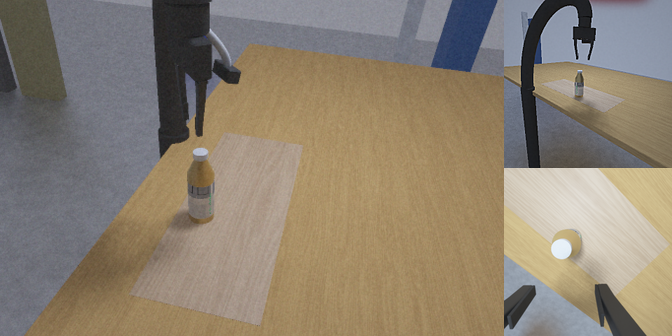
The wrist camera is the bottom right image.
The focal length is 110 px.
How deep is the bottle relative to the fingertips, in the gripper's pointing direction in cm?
7.1 cm
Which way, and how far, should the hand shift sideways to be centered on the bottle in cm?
1.0 cm to the left
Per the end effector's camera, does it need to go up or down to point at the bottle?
Up
